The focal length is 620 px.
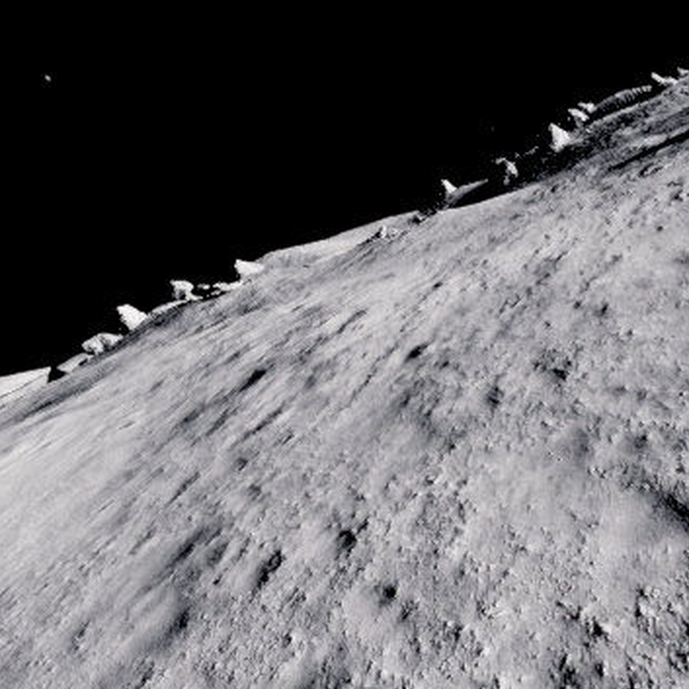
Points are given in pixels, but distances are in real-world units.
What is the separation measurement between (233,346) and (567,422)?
1563 cm

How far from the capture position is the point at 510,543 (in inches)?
254

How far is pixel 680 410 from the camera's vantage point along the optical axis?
7102mm

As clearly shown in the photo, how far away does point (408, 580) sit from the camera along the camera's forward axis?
6.72 metres

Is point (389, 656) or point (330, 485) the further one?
point (330, 485)

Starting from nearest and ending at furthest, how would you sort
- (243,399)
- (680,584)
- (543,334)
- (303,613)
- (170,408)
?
1. (680,584)
2. (303,613)
3. (543,334)
4. (243,399)
5. (170,408)

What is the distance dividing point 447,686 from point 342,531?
10.1 ft

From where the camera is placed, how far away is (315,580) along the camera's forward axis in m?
7.50

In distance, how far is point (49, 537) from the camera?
39.7 feet

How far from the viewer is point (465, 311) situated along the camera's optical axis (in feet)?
47.7

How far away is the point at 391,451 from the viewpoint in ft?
31.5

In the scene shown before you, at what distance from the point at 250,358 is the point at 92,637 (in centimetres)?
1108

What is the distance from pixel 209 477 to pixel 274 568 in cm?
398

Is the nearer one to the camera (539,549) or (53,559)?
(539,549)

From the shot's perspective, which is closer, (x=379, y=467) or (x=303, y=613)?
(x=303, y=613)

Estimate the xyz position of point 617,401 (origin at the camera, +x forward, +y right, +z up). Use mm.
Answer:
(7942, 3664, -759)

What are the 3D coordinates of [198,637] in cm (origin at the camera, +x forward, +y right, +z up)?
(753, -160, -332)

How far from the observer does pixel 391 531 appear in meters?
7.68

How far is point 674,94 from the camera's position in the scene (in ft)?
182

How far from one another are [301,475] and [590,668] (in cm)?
605

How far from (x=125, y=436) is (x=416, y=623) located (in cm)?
1140

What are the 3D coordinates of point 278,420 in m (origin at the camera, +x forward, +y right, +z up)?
(13.01, -1.25, -1.53)

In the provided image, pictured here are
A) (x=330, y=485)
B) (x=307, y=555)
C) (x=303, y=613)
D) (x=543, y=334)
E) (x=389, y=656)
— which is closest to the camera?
(x=389, y=656)
